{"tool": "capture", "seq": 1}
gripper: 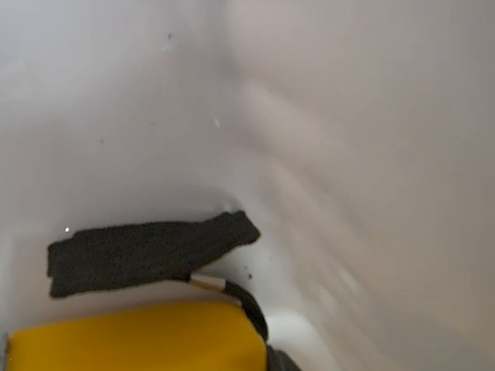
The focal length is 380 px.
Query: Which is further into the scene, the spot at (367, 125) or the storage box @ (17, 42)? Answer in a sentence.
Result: The spot at (367, 125) is further away.
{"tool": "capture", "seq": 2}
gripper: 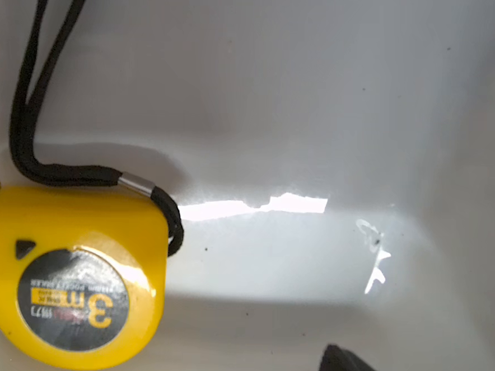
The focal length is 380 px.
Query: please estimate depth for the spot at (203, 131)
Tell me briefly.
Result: 4.8 in.
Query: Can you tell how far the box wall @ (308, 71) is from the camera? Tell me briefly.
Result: 4.8 in or so.
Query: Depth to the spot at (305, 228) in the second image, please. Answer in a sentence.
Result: The spot at (305, 228) in the second image sits about 5.7 in away.
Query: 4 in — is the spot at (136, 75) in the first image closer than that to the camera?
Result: yes
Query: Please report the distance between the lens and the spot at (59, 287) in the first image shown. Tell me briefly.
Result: 3.4 in.
